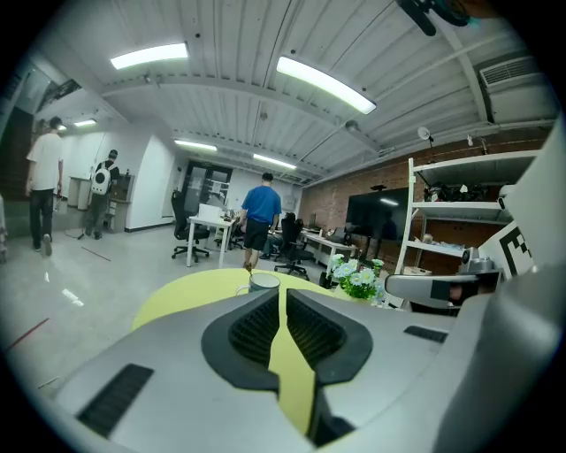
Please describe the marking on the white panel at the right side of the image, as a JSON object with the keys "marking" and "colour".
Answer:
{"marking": "blocky, square-patterned marker resembling a fiducial tag", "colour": "black"}
Kindly provide the distance between the point at (x=301, y=173) and the cup at pixel (x=263, y=282). (Unit: m)
Answer:
approx 5.49m
How far off is the point at (x=301, y=172) from whoever took this picture (m)?
Answer:
The camera is 5.27m from the point at (x=301, y=172).
How far away does the point at (x=323, y=153) sit from the point where this was shot (m)?
Answer:
Roughly 3.58m.
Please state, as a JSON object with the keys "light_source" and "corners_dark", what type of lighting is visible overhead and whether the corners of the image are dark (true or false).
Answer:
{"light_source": "bright rectangular ceiling lights", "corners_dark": true}
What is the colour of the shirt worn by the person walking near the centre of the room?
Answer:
The shirt is blue.
